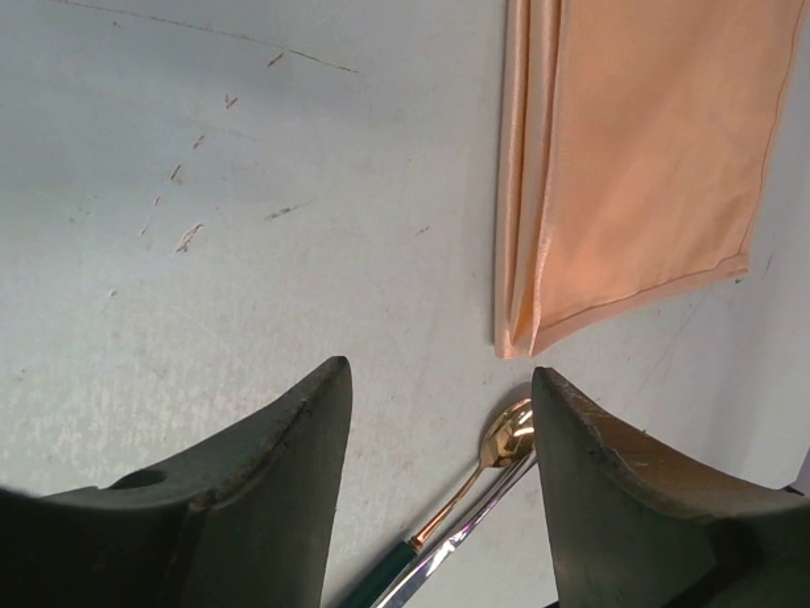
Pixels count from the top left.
> Is the part of the cloth at 647,73 lost if only the left half of the frame is kept?
[A] no
[B] yes
[B] yes
> To move the cloth at 647,73 to the centre of the picture, should it be slid right or left?
[A] left
[B] right
[A] left
